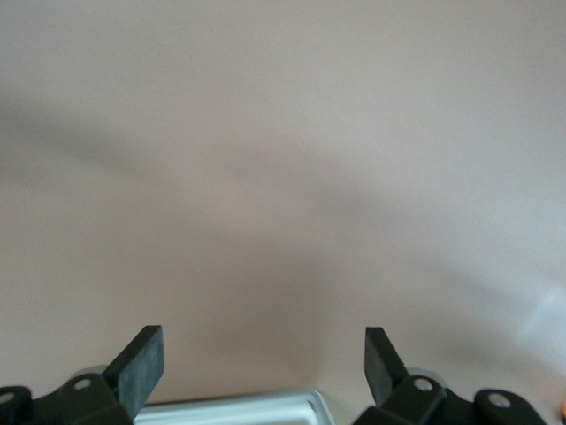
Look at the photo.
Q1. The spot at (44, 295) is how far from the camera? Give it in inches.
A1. Approximately 13.7 inches.

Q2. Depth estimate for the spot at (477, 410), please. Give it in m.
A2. Depth: 0.097 meters.

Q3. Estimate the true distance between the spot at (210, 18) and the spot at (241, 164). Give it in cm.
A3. approx 13.1 centimeters

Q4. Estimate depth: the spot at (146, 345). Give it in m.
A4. I'd say 0.132 meters.

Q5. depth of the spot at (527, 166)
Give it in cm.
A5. Its depth is about 44.2 centimeters.

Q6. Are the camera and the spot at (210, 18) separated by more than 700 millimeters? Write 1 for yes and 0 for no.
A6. 0

